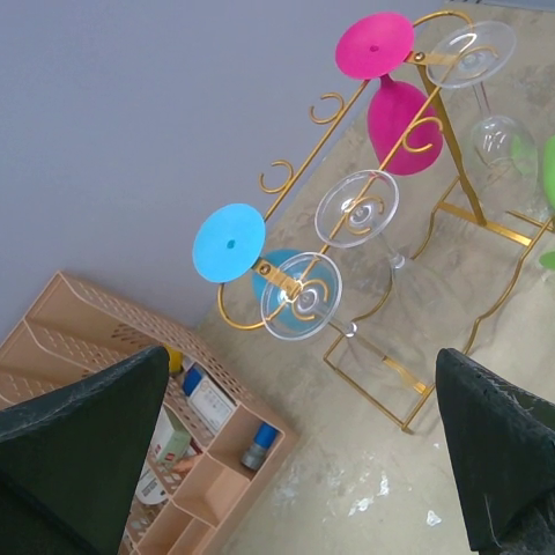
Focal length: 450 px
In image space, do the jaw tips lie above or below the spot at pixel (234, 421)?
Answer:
above
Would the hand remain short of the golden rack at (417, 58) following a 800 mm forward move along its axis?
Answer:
no
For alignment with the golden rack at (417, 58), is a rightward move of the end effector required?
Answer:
yes
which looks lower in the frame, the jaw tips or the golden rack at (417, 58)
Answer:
the jaw tips
